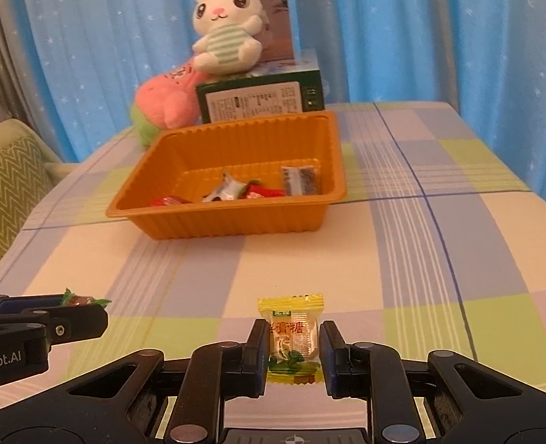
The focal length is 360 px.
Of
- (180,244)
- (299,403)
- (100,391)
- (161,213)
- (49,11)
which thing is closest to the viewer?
(100,391)

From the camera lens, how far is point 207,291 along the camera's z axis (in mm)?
361

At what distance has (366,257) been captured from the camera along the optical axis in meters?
0.366

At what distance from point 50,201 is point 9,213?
701 millimetres

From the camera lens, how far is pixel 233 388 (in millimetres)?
86

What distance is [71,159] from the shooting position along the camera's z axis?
142.9cm

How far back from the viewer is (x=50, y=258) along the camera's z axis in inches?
17.85

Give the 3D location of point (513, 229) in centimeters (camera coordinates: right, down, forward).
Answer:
(27.9, 0.5, 35.7)

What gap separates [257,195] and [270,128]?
13.5cm

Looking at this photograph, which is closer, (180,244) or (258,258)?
(258,258)

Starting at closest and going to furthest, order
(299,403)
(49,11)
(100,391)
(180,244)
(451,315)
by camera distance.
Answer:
(100,391), (299,403), (451,315), (180,244), (49,11)

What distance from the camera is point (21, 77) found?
3.894 feet

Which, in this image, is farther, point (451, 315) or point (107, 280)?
point (107, 280)

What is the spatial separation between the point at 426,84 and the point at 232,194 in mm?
604

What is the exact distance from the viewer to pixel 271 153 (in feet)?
1.774

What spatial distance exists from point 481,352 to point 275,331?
0.686ft

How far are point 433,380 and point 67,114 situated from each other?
1580 millimetres

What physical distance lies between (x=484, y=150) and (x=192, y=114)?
0.518 m

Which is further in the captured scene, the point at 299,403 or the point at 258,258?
the point at 258,258

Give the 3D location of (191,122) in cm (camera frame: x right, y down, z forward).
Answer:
(-15.3, -18.6, 64.9)

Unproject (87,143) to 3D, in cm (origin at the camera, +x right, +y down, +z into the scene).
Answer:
(-77.8, -33.6, 135.5)

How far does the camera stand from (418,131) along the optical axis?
0.602 m

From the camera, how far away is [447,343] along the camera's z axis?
26.3cm
